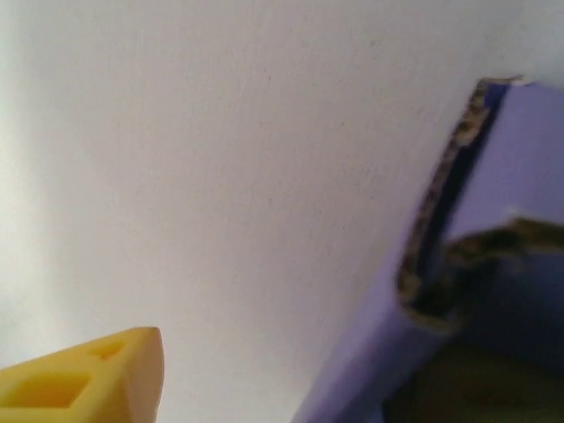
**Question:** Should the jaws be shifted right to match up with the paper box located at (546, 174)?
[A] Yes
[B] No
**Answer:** A

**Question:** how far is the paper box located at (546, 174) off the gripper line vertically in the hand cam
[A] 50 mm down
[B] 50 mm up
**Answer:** B

